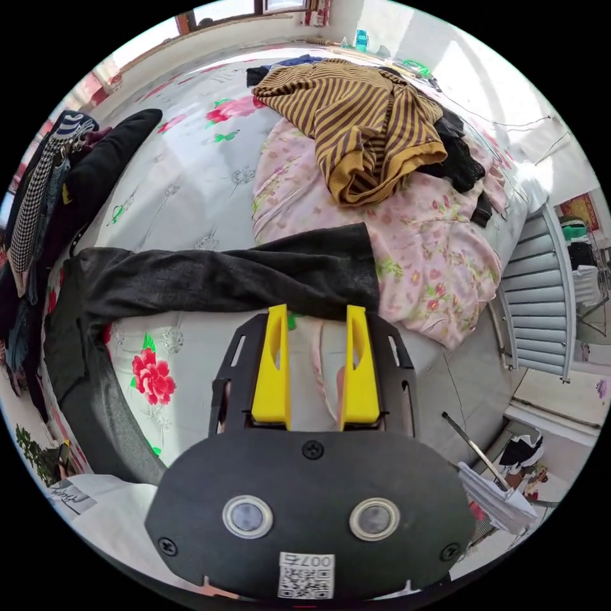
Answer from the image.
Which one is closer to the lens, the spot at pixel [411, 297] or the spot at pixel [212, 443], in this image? the spot at pixel [212, 443]
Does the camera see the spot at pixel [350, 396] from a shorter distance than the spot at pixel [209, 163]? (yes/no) yes
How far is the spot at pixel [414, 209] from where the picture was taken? 0.200m
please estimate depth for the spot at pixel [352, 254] 0.186m
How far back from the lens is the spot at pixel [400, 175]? 0.164m
